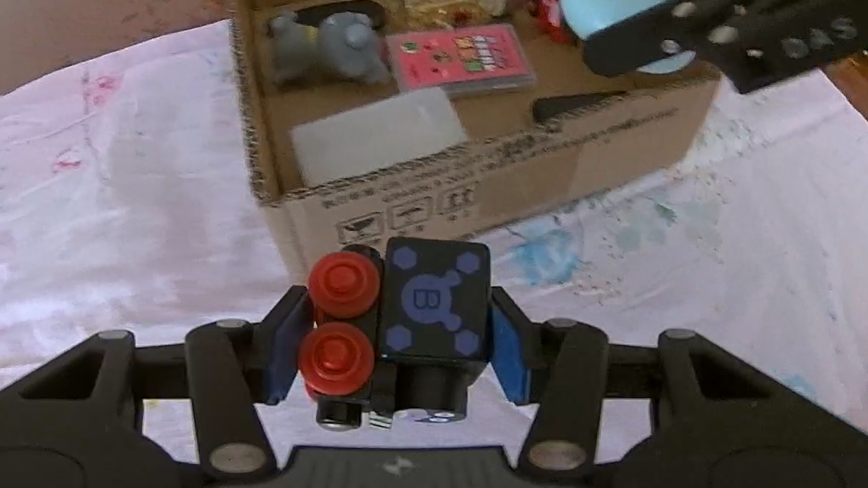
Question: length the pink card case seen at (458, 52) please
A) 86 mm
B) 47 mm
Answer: A

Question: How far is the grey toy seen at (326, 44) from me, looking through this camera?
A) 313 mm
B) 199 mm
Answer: A

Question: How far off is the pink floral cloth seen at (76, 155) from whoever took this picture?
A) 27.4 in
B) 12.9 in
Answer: B

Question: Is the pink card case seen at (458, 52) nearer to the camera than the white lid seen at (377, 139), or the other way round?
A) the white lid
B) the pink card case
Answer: A

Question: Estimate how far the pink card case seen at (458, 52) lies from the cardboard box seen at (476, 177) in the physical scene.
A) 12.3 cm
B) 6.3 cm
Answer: A

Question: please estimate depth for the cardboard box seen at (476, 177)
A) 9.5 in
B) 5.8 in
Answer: A

